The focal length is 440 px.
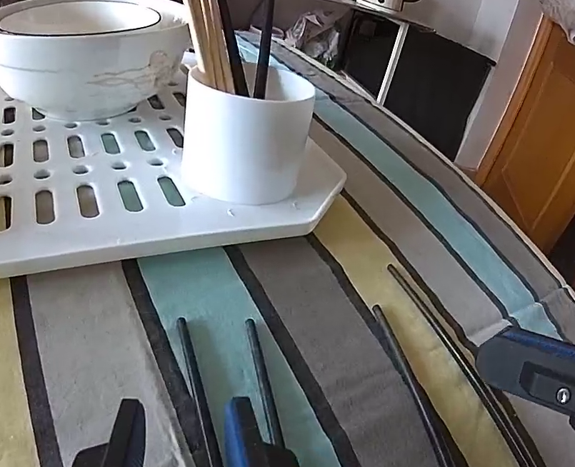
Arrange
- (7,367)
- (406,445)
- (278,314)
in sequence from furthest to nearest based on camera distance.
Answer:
(278,314) → (406,445) → (7,367)

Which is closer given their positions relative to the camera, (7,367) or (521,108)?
(7,367)

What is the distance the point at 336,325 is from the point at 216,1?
0.193 meters

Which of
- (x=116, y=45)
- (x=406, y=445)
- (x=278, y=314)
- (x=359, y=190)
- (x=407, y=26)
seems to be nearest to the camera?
(x=406, y=445)

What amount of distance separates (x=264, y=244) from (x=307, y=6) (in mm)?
1513

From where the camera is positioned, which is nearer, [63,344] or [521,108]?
[63,344]

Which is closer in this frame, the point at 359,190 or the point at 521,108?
the point at 359,190

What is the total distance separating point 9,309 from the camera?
0.151m

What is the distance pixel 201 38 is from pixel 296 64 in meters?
0.306

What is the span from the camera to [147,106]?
12.28 inches

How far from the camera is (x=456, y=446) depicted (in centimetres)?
16.6

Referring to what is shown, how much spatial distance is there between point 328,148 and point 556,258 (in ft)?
4.876

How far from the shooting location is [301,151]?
232 millimetres

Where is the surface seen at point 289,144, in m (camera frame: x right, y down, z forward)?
(0.002, -0.045, 0.220)

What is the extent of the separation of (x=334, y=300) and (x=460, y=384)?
7.6 centimetres

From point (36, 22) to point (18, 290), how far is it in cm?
22.7

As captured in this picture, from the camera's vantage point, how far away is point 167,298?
18.2cm

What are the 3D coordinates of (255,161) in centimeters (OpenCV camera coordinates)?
(-1.5, -3.5, 21.6)

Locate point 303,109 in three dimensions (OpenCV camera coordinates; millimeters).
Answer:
(10, -61, 212)

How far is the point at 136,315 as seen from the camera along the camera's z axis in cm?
16.9

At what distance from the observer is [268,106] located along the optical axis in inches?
7.80

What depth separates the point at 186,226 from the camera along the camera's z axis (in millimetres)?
203

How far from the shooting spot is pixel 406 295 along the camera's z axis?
23.2 centimetres
